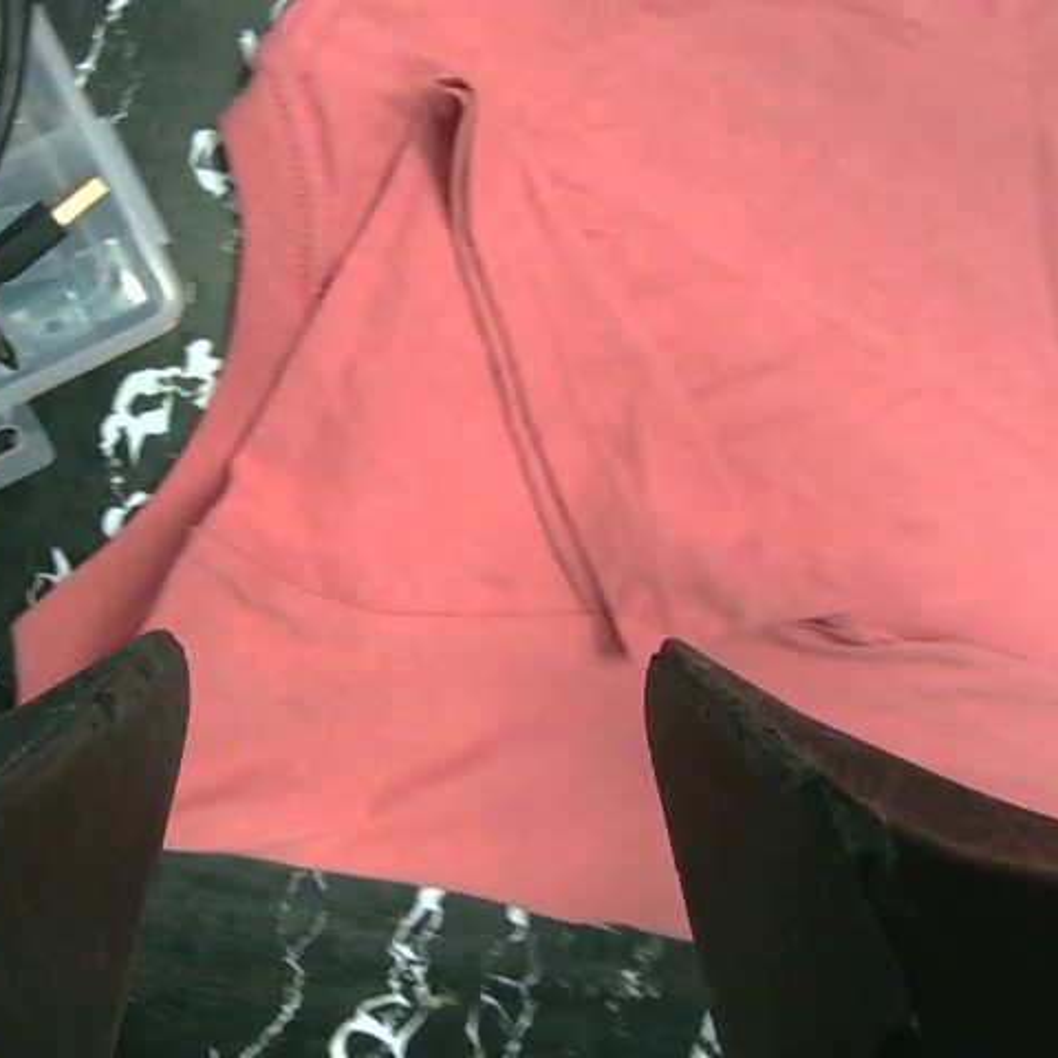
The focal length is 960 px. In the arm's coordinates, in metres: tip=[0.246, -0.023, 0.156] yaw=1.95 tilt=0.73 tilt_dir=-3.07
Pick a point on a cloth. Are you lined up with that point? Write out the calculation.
Cloth: pixel (805, 325)
Going straight down, the gripper lands at: (297, 517)
Error right in the picture: about 0.171 m
Error up in the picture: about 0.058 m
Picture right, in the arm's axes = (cos(yaw), sin(yaw)) = (cos(1.95), sin(1.95)) = (-0.370, 0.929)
Picture up, in the arm's axes = (-sin(yaw), cos(yaw)) = (-0.929, -0.370)
Move = error right * picture right + error up * picture up = 0.171 * (-0.370, 0.929) + 0.058 * (-0.929, -0.370) = (-0.117, 0.137) m
Goal = tip + move = (0.246, -0.023) + (-0.117, 0.137) = (0.129, 0.114) m
Distance to move = sqrt((-0.117)^2 + 0.137^2) = 0.180 m
Lined up (within 0.02 m)? 0.180 >= 0.02, so no
